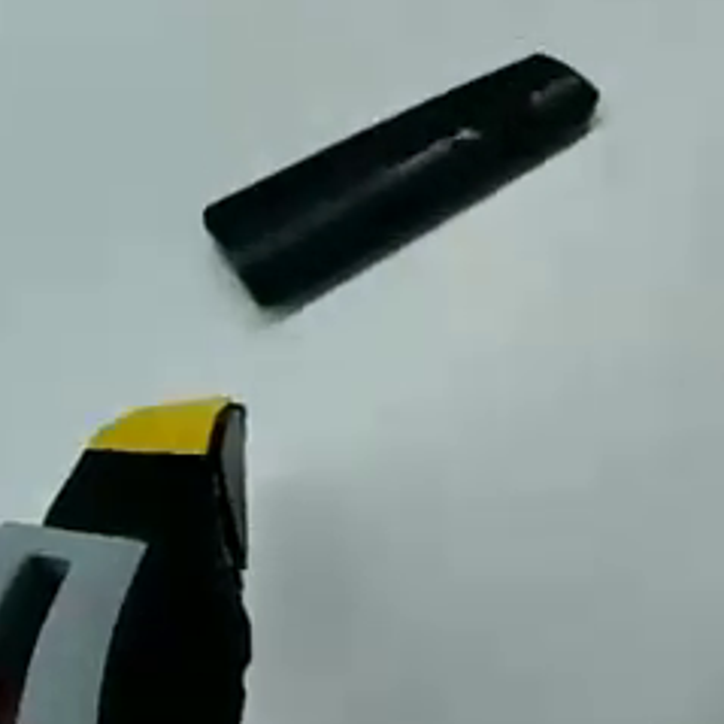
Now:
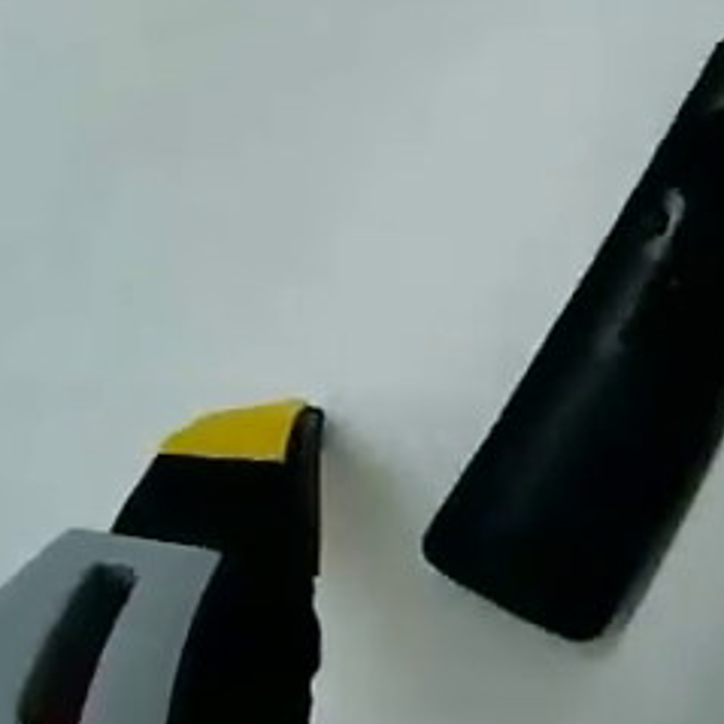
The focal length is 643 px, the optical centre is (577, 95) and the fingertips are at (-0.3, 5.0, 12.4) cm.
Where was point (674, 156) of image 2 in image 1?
[471, 106]
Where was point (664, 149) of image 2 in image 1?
[457, 95]
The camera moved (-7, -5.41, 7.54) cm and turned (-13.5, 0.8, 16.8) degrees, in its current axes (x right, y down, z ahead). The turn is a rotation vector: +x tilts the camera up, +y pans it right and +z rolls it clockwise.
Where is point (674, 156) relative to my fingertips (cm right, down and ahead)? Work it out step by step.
In image 1: (471, 106)
Lens distortion: small
With the camera's turn undone = (471, 106) rotated by (13.5, -0.8, -16.8) degrees = (445, -13)
Shift in x = 445 − 674 = -229 px
Pixels from centre = 445 − 577 = -132 px
Depth = (focal length × move right − pixels from centre × move ahead) / shift = (643 × (-7) − (-132) × 7.54) / (-229) = (-4501 − (-995.28)) / (-229) = -3505.72 / (-229) = 15.3 cm
Right of the camera = (x − centre x) × depth / focal length = (674 − 577) × 15.3 / 643 = 2.3 cm
Down from the camera = (y − centre y) × depth / focal length = (156 − 95) × 15.3 / 643 = 1.5 cm
Offset = (right, down, depth) − fingertips = (2.3, 1.5, 15.3) − (-0.3, 5.0, 12.4) = (2.6, -3.5, 2.9) cm
Would closing now pinch that exact spot? no
